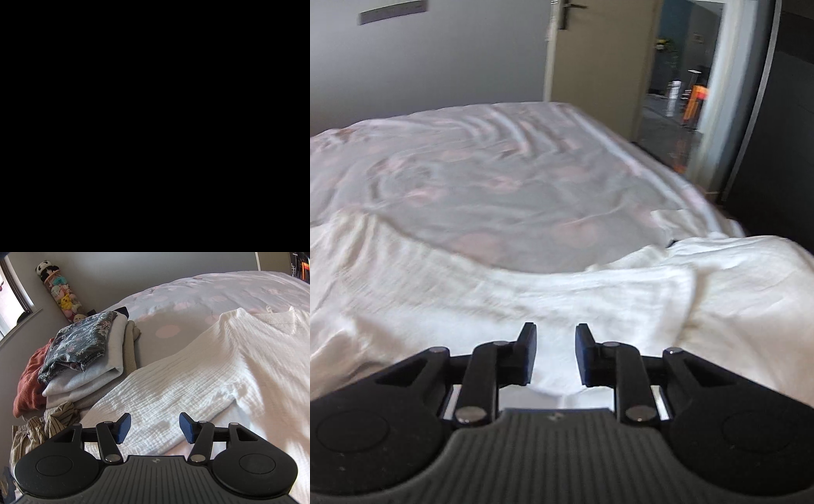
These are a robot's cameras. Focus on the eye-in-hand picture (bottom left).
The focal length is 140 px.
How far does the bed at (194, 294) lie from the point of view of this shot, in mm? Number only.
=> 537
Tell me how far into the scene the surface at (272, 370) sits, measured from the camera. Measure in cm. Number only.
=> 19.9
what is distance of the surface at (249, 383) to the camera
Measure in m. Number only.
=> 0.190
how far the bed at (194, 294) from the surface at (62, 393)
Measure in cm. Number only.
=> 61.7
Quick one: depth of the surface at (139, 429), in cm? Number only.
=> 23.9
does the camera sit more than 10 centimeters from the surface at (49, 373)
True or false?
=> true
